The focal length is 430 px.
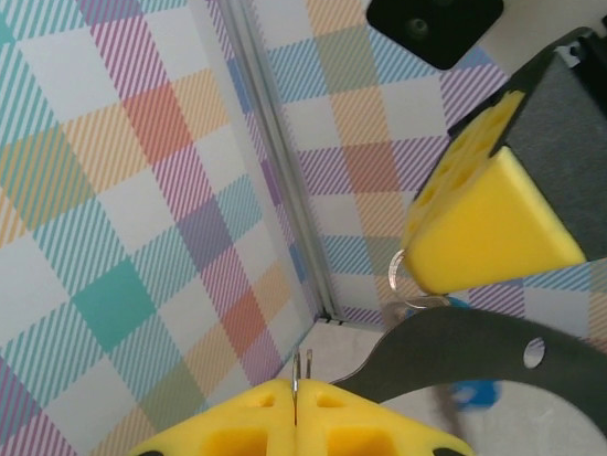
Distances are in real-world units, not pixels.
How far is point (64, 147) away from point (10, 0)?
0.494 ft

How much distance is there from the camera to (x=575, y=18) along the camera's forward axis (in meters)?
0.147

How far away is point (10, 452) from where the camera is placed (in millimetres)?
433

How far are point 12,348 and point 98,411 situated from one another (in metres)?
0.137

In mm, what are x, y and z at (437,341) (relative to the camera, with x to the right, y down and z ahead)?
(36, 31, 116)

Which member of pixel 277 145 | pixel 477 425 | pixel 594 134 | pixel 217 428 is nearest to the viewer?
pixel 217 428

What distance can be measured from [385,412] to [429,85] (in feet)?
2.005

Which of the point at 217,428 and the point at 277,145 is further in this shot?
the point at 277,145

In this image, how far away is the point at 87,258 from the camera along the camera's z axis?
0.505 m

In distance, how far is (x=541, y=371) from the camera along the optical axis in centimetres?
13.1

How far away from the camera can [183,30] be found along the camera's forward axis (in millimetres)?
624

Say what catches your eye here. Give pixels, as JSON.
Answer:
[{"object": "keyring", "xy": [299, 367]}, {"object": "dark band", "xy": [476, 345]}]

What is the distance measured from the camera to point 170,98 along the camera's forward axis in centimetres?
60.5

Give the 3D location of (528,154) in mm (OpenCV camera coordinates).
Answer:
(56, -19, 110)

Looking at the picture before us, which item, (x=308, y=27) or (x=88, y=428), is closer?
(x=88, y=428)

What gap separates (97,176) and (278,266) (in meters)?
0.386

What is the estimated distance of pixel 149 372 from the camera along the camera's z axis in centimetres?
57.6

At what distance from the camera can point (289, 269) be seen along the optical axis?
2.765ft
